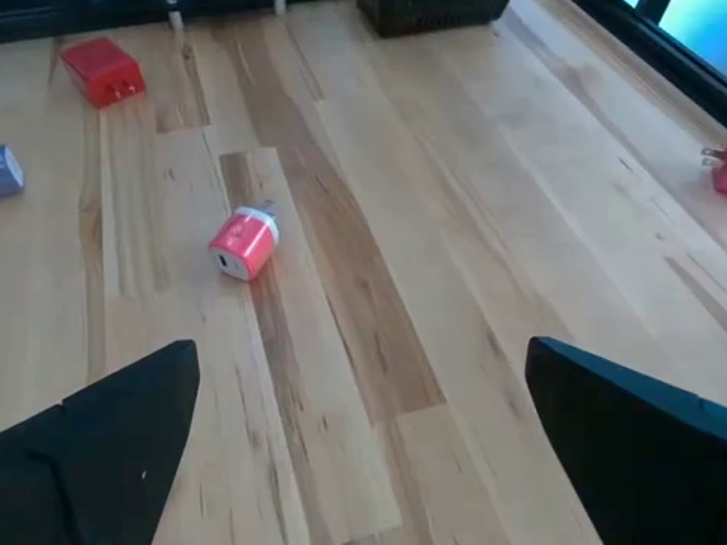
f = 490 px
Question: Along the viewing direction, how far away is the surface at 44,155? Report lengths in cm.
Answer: 36.1 centimeters

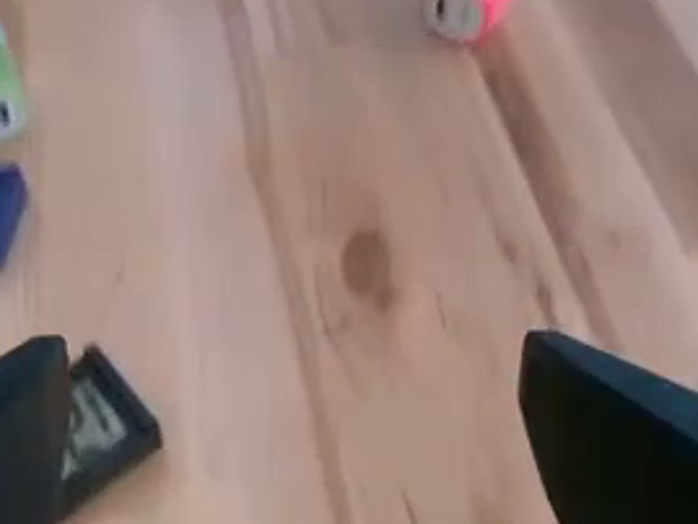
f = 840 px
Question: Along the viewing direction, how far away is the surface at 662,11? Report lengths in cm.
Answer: 37.4 centimeters

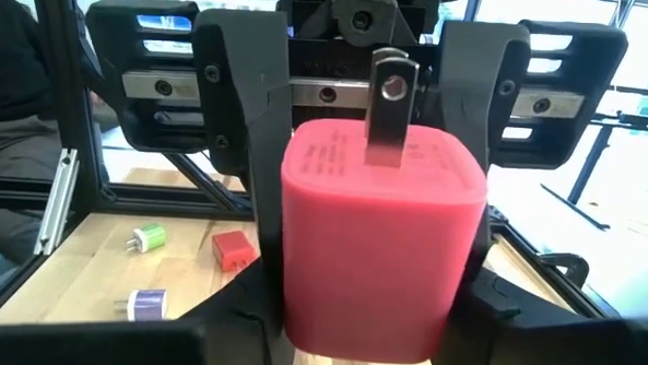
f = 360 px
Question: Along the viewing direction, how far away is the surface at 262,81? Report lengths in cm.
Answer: 10.6 centimeters

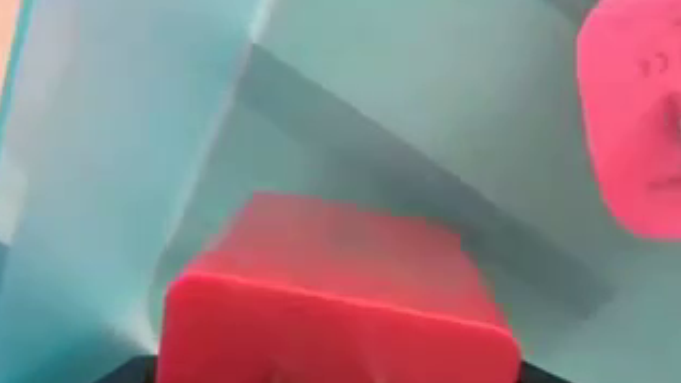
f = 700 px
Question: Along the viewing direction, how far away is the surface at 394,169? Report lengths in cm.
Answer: 15.3 centimeters

